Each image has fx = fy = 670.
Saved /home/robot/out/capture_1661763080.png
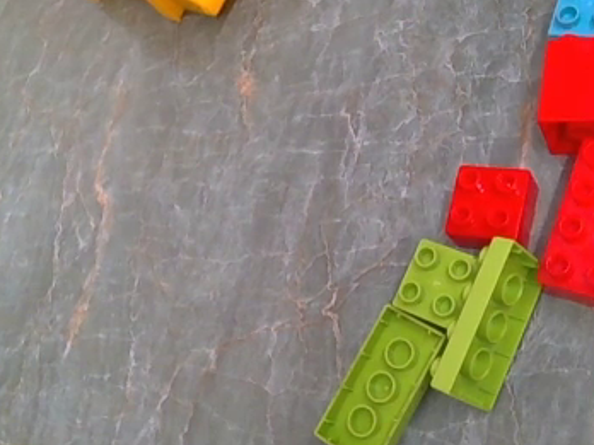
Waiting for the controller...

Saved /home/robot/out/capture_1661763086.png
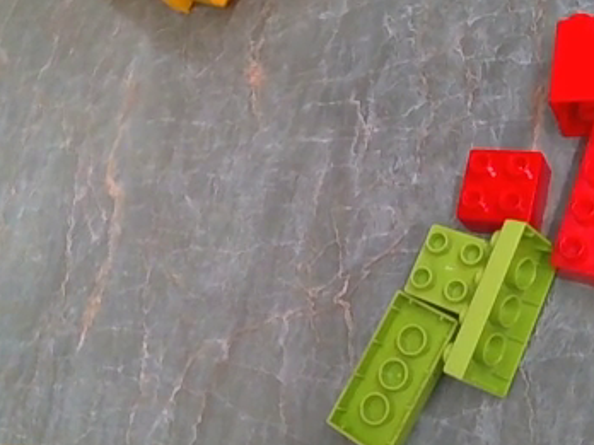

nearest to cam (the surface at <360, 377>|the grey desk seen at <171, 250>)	the surface at <360, 377>
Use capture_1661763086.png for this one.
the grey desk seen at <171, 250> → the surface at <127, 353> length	6 cm
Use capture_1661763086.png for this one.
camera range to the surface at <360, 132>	34 cm
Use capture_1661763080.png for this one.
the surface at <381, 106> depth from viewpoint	34 cm
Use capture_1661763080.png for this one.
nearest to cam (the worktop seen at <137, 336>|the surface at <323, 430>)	the surface at <323, 430>
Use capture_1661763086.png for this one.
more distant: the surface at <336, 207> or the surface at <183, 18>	the surface at <183, 18>
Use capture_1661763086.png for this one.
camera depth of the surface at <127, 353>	37 cm
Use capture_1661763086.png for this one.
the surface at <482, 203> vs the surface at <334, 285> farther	the surface at <334, 285>
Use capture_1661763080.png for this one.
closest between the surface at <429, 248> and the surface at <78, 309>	the surface at <429, 248>
